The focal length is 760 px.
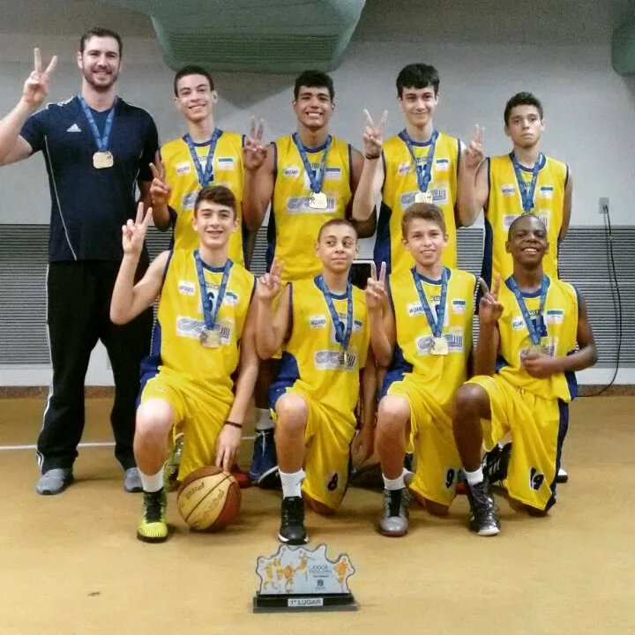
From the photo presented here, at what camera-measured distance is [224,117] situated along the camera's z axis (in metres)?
6.07

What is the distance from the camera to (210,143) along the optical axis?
3.84 metres

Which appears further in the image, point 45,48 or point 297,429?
point 45,48

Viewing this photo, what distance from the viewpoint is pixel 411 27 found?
20.3ft

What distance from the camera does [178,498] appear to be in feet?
9.89

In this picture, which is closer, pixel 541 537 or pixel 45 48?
pixel 541 537

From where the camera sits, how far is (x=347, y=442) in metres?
3.25

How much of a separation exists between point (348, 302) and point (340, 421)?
530 millimetres

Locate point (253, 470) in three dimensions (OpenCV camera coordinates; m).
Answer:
(-0.33, 0.78, 3.86)

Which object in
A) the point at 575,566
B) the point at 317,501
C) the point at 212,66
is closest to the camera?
the point at 575,566

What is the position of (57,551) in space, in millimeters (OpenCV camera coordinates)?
(-977, 880, 2842)

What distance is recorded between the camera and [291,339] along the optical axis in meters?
3.34

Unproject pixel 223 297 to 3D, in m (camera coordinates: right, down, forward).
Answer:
(-0.41, -0.09, 3.29)

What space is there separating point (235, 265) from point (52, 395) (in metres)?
1.14

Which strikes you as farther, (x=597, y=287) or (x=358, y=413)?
(x=597, y=287)

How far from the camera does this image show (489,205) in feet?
13.5

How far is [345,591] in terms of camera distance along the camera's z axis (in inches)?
93.4

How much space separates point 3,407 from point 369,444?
3.44 metres

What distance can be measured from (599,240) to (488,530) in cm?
403

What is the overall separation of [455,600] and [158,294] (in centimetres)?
179

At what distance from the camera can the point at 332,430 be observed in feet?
10.5

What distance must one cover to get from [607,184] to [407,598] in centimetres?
496

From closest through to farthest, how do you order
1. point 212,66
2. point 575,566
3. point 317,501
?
point 575,566, point 317,501, point 212,66
